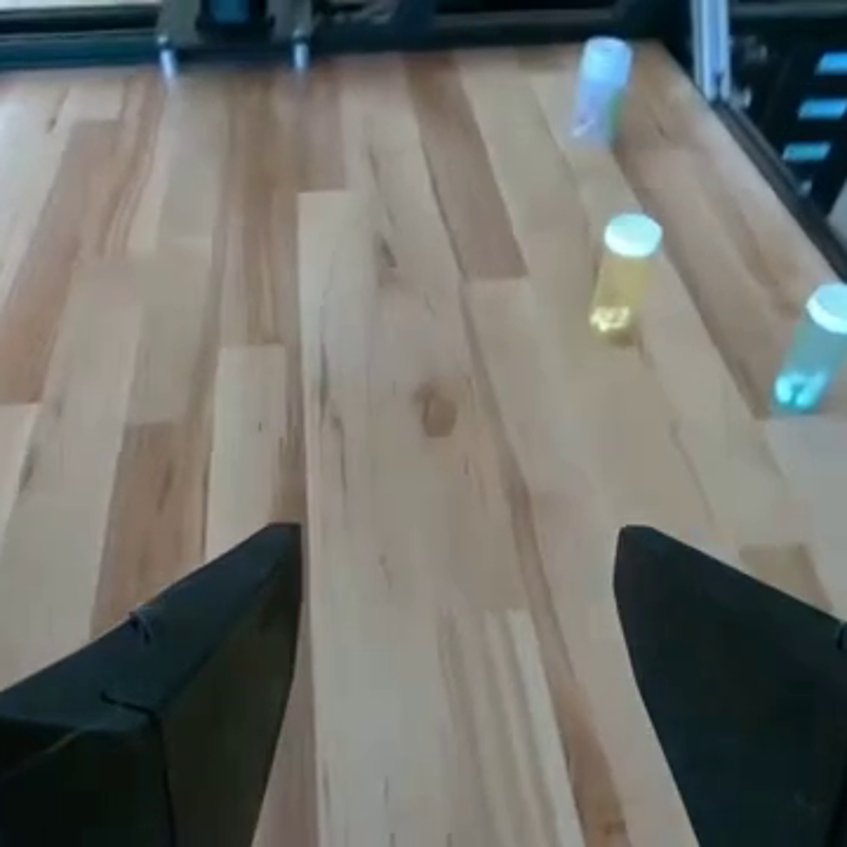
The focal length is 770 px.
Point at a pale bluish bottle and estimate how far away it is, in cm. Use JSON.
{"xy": [841, 309], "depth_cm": 33.9}
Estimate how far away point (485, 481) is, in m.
0.352
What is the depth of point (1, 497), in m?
0.345
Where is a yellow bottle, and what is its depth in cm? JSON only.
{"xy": [631, 234], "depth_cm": 37.3}
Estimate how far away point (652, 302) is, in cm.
43.4
